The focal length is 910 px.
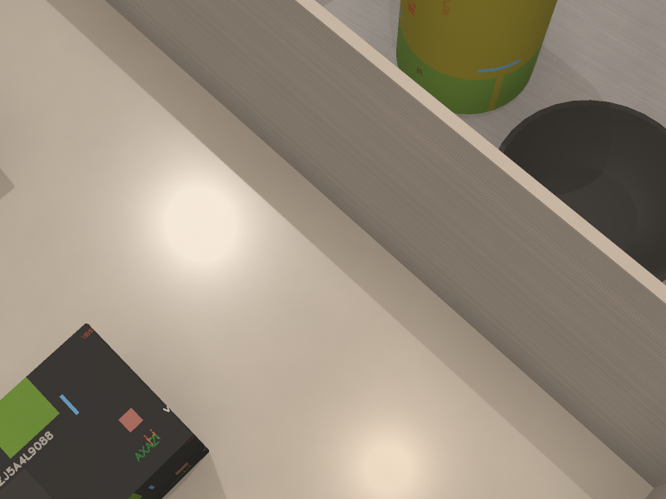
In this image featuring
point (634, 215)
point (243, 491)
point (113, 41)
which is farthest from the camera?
point (113, 41)

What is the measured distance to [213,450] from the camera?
1.492 ft

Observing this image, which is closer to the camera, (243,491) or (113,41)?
(243,491)

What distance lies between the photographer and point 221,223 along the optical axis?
49.9 cm

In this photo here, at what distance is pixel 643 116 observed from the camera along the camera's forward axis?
48.6cm

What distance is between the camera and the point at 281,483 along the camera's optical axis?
448 millimetres

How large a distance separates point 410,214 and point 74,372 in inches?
6.54

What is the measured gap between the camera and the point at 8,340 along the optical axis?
0.48 meters

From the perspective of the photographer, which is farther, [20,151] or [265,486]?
[20,151]

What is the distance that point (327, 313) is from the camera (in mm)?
479

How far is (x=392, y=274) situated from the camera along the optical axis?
487mm

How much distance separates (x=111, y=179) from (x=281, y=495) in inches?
7.80

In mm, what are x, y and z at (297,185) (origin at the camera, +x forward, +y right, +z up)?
(506, -20, 35)

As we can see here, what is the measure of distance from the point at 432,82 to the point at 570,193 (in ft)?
0.32

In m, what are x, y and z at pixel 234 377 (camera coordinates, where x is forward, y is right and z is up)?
(0.468, -0.051, -0.066)

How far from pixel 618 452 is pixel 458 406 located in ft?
0.26

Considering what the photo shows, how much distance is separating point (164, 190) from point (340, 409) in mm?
157

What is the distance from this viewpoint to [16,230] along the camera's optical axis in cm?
50.0

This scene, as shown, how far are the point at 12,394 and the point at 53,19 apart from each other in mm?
257

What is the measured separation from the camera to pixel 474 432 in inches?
17.94

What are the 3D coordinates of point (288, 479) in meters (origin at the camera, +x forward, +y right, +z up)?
(0.449, -0.022, -0.113)

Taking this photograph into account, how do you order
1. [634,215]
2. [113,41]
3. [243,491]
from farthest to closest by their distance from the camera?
1. [113,41]
2. [634,215]
3. [243,491]

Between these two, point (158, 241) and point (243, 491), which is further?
point (158, 241)
